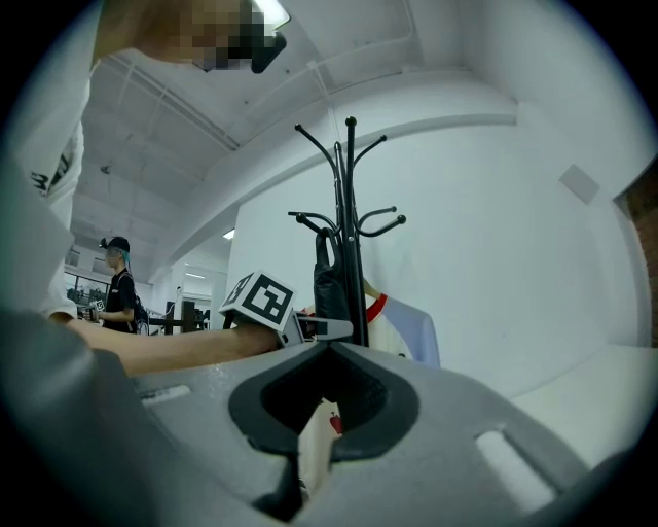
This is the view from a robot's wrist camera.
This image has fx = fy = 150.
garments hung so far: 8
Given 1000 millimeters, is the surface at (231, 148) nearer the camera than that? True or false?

false

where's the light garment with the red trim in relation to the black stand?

it's hanging next to the black stand's pole, on the right side.

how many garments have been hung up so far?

8 garments have been hung so far.

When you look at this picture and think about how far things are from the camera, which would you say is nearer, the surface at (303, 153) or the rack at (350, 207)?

the rack at (350, 207)

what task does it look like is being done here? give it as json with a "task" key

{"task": "handling clothes at a coat stand with handheld grippers"}

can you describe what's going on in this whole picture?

it's a fisheye view of a white-walled indoor room, with a grey device filling the bottom of the frame. a black coat stand holds a dark item and a light garment with red trim, and someone up close is reaching across with a handheld device that has a black and white marker cube. another person in a black cap and dark clothes stands in the background on the left.

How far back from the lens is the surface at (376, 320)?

roughly 387 millimeters

